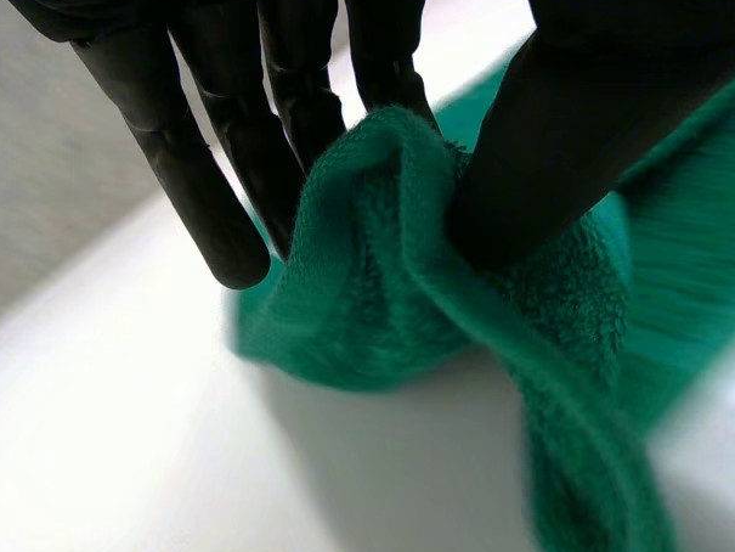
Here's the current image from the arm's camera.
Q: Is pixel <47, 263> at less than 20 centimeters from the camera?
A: Nope.
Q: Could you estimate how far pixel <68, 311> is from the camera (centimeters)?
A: Close to 41.4 centimeters.
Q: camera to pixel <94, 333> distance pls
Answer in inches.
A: The camera is 13.3 inches from pixel <94, 333>.
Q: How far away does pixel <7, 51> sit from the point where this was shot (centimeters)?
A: 49.7 centimeters.
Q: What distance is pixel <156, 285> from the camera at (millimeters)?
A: About 347 millimeters from the camera.
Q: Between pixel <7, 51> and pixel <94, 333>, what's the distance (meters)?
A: It's about 0.368 meters.
